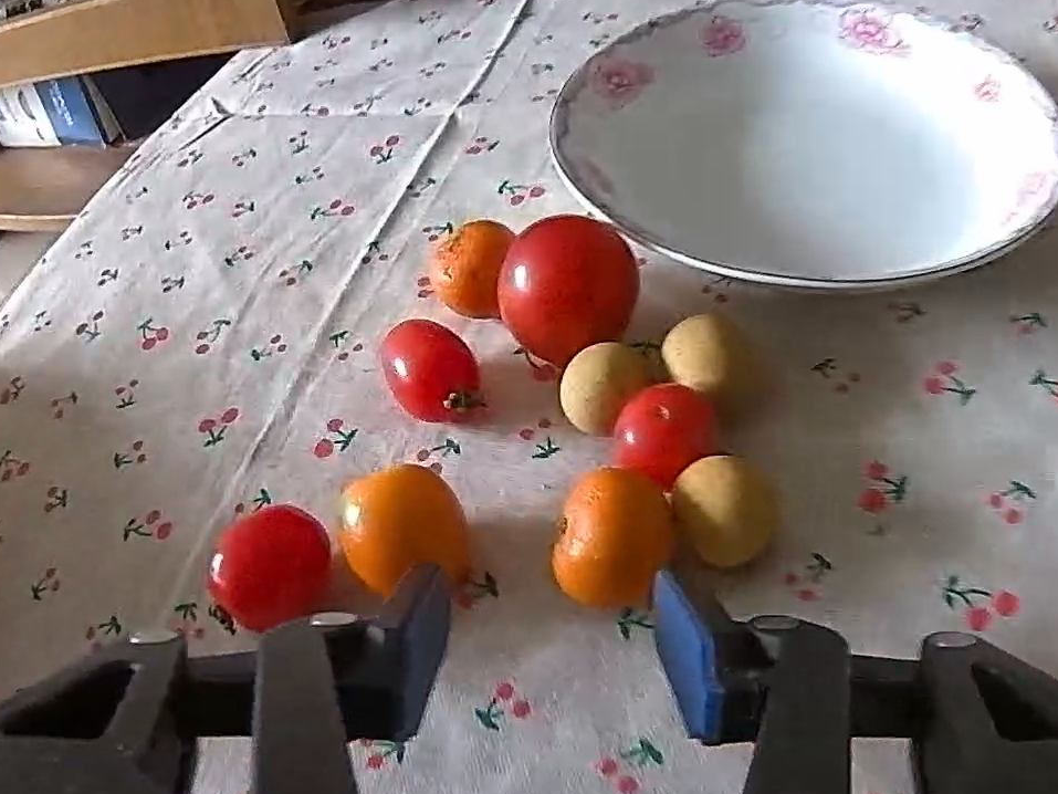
Ignoring perspective, the bigger of the tomato near (569, 279) and the tan round fruit near (722, 503) is the tomato.
Carrying the tomato near (569, 279) to the white floral plate near (815, 144) means a horizontal move to the right in the frame.
To get the small orange near (611, 543) to the position of the tomato near (569, 279), move it in camera terms 8 millimeters to the left, 65 millimeters up and 46 millimeters forward.
the depth move for the tan round fruit near (722, 503) to reach the white floral plate near (815, 144), relative to the camera, is farther
The answer for where the tan round fruit near (722, 503) is vertically in the image relative to the tomato near (569, 279) is down.
